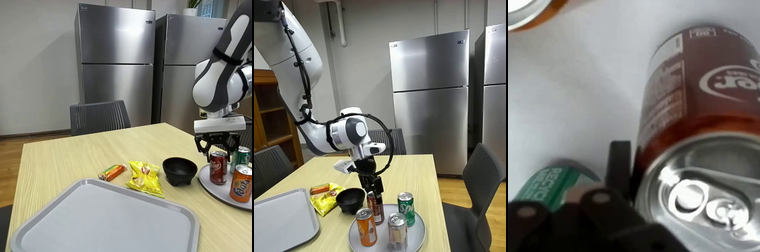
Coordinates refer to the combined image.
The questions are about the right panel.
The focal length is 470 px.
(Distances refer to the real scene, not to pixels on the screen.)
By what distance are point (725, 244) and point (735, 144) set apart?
3.3cm

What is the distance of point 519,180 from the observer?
0.283m

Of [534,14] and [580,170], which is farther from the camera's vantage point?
[580,170]

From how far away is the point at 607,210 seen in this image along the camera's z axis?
115 millimetres

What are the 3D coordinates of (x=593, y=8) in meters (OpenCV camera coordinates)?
(-0.021, -0.059, 0.232)

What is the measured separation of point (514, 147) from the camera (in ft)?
0.900

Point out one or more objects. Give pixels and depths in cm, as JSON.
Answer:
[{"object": "round plate", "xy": [574, 74], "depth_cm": 24.9}]

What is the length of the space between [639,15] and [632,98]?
0.044 metres

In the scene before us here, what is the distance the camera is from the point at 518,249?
102mm

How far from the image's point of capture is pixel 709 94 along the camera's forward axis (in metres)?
0.152

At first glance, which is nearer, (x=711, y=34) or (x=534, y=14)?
(x=534, y=14)

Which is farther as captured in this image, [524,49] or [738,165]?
[524,49]

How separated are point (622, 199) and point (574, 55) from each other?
0.138m

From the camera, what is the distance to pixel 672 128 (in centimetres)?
14.1

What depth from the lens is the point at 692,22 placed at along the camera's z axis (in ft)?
0.736

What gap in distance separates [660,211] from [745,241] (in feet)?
0.091

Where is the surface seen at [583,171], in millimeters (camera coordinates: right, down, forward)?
(-29, 26, 265)

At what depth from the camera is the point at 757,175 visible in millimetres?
137
